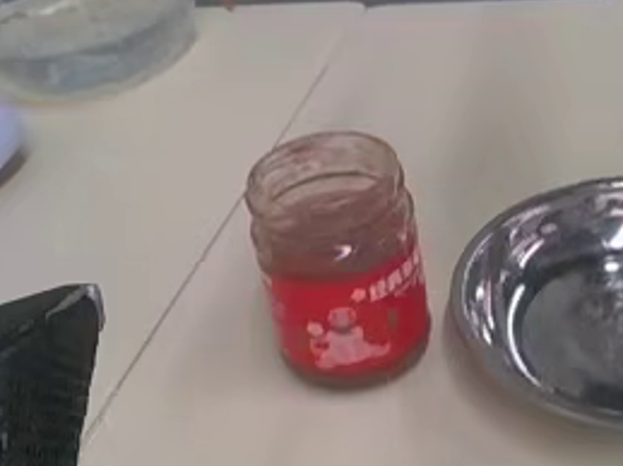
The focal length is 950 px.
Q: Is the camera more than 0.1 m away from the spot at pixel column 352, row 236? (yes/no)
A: yes
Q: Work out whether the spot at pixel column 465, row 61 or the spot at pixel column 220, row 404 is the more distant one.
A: the spot at pixel column 465, row 61
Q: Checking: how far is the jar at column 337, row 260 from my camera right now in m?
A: 0.314 m
